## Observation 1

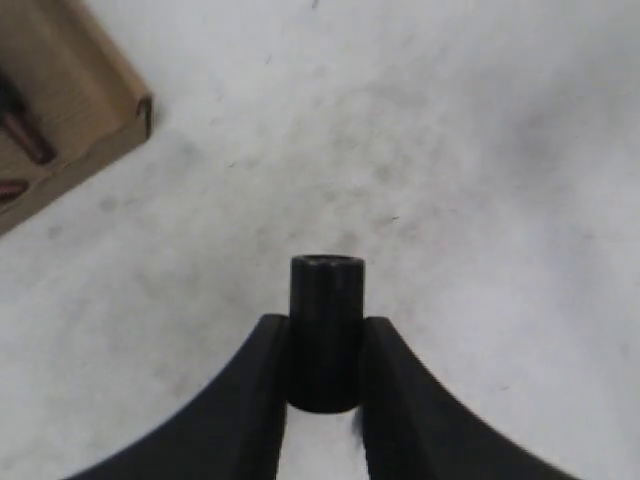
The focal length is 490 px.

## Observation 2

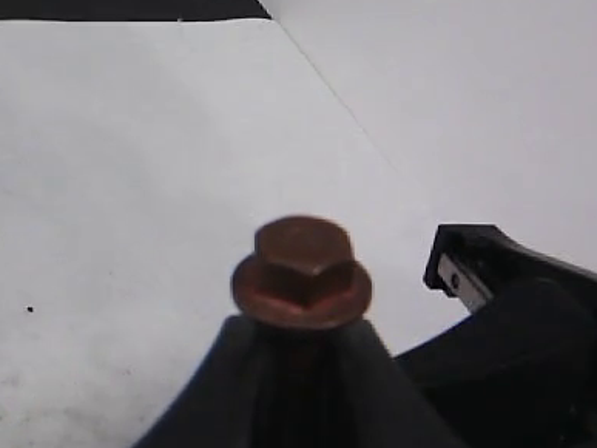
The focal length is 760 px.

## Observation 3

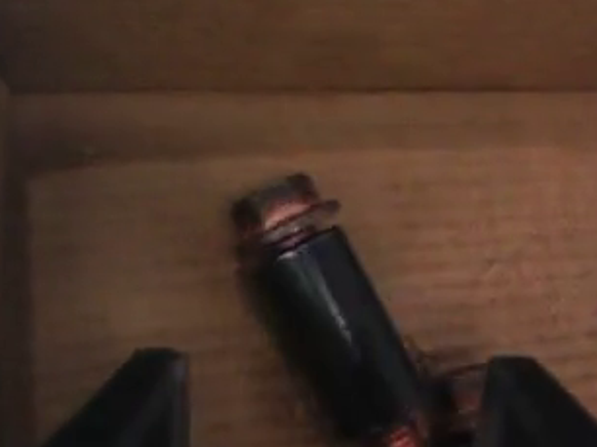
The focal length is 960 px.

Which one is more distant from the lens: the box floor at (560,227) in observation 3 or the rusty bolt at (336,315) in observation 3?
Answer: the box floor
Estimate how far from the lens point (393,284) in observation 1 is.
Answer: 293mm
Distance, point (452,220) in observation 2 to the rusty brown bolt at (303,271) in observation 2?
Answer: 704mm
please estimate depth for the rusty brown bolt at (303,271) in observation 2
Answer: 97mm
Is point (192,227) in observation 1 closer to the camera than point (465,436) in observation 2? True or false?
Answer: false
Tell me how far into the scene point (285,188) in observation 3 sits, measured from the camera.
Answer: 173mm
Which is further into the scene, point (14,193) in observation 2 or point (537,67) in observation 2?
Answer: point (537,67) in observation 2
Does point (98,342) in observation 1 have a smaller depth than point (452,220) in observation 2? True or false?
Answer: true
